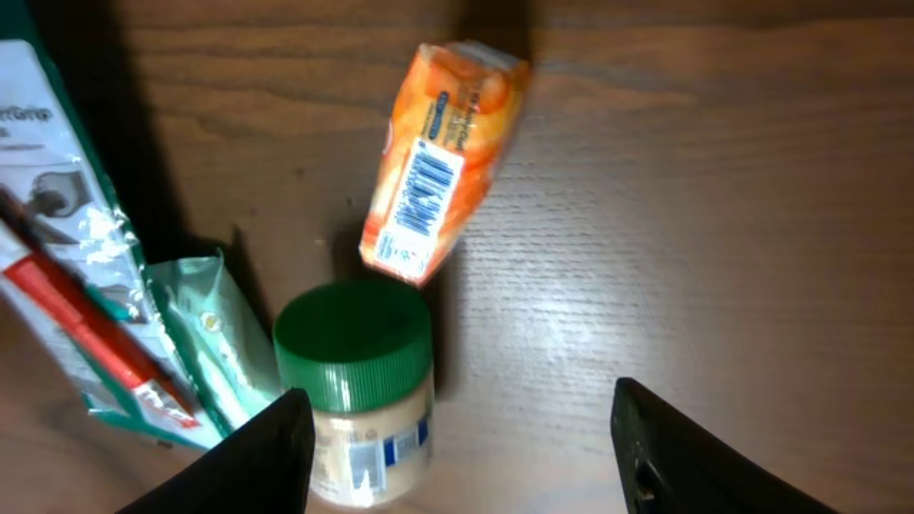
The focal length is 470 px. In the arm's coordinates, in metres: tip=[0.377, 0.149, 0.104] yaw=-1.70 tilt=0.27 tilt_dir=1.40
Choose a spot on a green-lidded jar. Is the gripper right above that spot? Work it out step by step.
Green-lidded jar: pixel (353, 327)
Where the gripper would land: (526, 232)
Gap right in the picture ≈ -0.064 m
Gap up in the picture ≈ -0.035 m
Picture right, in the arm's axes = (cos(yaw), sin(yaw)) = (cos(-1.70), sin(-1.70)) = (-0.129, -0.992)
Picture up, in the arm's axes = (-sin(yaw), cos(yaw)) = (0.992, -0.129)
Move = gap right × picture right + gap up × picture up = -0.064 × (-0.129, -0.992) + (-0.035) × (0.992, -0.129) = (-0.026, 0.068) m
Target = tip + move = (0.377, 0.149) + (-0.026, 0.068) = (0.351, 0.217) m
Length of the move = √((-0.026)² + 0.068²) = 0.073 m
Lined up (within 0.02 m)? 0.073 ≥ 0.02, so no
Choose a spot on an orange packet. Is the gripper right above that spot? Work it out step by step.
Orange packet: pixel (464, 84)
Where the gripper would land: (526, 232)
Gap right in the picture ≈ -0.014 m
Gap up in the picture ≈ 0.062 m
Picture right, in the arm's axes = (cos(yaw), sin(yaw)) = (cos(-1.70), sin(-1.70)) = (-0.129, -0.992)
Picture up, in the arm's axes = (-sin(yaw), cos(yaw)) = (0.992, -0.129)
Move = gap right × picture right + gap up × picture up = -0.014 × (-0.129, -0.992) + 0.062 × (0.992, -0.129) = (0.063, 0.006) m
Target = tip + move = (0.377, 0.149) + (0.063, 0.006) = (0.440, 0.155) m
Length of the move = √(0.063² + 0.006²) = 0.063 m
Lined up (within 0.02 m)? 0.063 ≥ 0.02, so no
